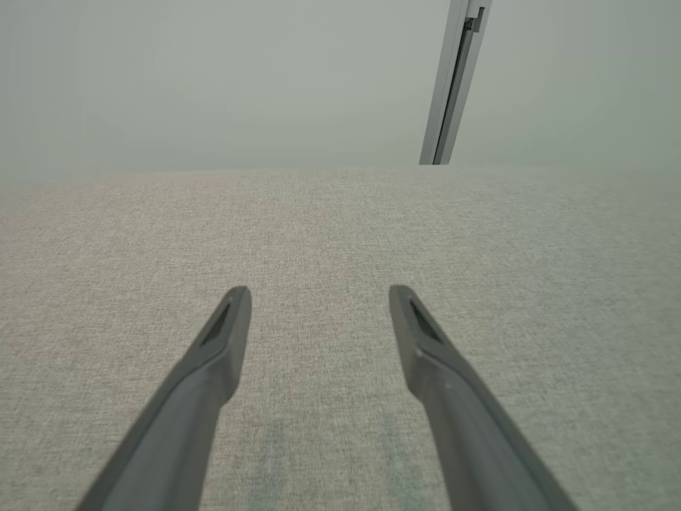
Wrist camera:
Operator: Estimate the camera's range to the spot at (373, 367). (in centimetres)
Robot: about 17.3cm
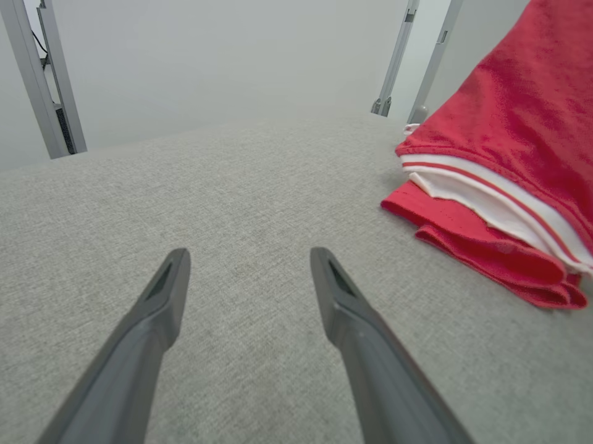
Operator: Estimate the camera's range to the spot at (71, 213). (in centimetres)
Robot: about 17.5cm
